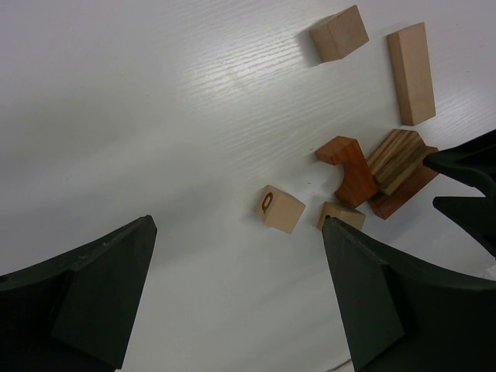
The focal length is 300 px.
Input: In OpenGL-style texture coordinates with v = 0 at the bottom of the image, which has the greater v, the light tan wooden block at (280, 209) or the tan cube at (339, 34)?
Output: the tan cube
Input: After flipping this image so left swaps with right, is the tan cube at (339, 34) on the left or right?
Output: left
Input: Suppose the reddish-brown arch block at (357, 189) stays put and the gripper edges right from the camera's view. Does the gap between them shrink?
Output: yes
